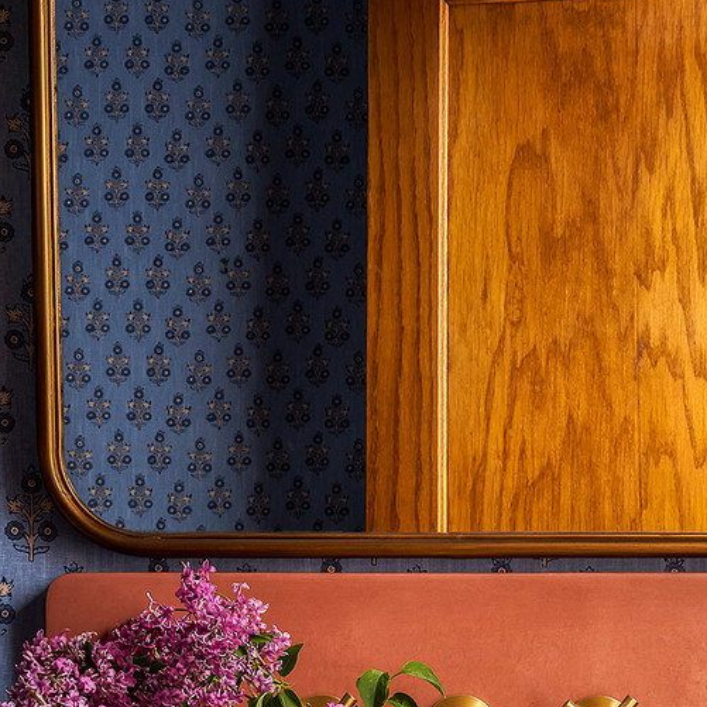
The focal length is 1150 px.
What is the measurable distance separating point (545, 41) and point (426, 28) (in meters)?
0.10

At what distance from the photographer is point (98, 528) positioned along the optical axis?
92 centimetres

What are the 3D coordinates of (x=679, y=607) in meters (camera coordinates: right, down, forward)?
(0.26, 0.21, 0.95)

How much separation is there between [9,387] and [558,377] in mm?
451

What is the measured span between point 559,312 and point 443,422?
0.13 meters

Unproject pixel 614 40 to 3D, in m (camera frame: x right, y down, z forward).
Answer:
(0.21, -0.25, 1.00)

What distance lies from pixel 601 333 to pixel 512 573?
21cm

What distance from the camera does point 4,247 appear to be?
95 cm

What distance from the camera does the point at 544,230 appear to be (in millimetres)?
983

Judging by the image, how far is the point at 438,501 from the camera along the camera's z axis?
0.96m

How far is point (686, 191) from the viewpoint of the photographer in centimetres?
98

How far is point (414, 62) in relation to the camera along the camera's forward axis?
99cm

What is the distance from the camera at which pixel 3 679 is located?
919mm

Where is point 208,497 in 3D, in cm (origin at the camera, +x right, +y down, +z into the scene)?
(-12, 12, 94)

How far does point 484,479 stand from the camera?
3.14 ft

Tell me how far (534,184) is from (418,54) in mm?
142

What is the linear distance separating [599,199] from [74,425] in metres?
0.46

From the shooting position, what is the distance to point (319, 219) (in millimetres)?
960
